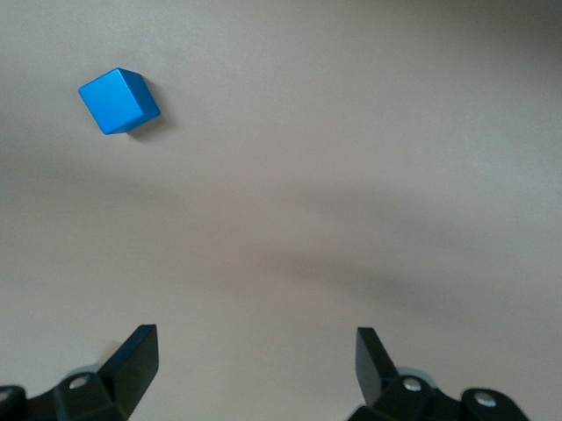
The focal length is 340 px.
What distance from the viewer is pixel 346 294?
0.453m

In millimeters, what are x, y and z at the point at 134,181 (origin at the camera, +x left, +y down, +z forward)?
(179, -36, 409)

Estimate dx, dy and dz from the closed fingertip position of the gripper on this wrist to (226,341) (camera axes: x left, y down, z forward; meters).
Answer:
(0.068, 0.121, 0.308)

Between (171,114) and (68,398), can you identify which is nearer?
(68,398)

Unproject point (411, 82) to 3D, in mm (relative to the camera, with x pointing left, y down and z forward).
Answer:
(-144, -146, 381)

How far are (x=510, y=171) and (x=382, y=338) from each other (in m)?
0.273

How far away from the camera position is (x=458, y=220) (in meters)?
0.426

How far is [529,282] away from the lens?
0.450 metres

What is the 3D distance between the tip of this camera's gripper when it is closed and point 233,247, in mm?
275

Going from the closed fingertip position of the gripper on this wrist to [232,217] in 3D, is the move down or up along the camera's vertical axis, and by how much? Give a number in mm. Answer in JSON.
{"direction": "up", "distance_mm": 53}

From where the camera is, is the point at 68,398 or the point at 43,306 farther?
the point at 43,306

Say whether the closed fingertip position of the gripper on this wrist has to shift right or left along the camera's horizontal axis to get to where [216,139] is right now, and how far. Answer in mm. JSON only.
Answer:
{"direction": "left", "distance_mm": 67}

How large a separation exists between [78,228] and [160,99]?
19.4 centimetres

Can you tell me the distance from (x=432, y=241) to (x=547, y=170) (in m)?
0.159

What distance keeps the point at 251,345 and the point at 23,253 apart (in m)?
0.322

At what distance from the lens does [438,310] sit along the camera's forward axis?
0.461 m

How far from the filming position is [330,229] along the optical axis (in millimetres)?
428

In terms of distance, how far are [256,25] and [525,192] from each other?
376 millimetres

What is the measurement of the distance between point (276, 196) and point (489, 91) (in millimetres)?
273

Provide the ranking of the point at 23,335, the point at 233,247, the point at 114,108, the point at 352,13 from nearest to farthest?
the point at 114,108 < the point at 352,13 < the point at 233,247 < the point at 23,335

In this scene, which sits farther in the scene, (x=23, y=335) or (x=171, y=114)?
(x=23, y=335)

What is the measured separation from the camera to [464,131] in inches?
15.59

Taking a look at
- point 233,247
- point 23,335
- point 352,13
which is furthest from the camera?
point 23,335

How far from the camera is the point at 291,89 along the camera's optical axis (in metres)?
0.382

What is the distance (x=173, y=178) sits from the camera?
40.9cm

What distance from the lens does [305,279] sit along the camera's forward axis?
44.7cm

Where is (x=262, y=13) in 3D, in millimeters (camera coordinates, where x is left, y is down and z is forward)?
(22, -212, 360)
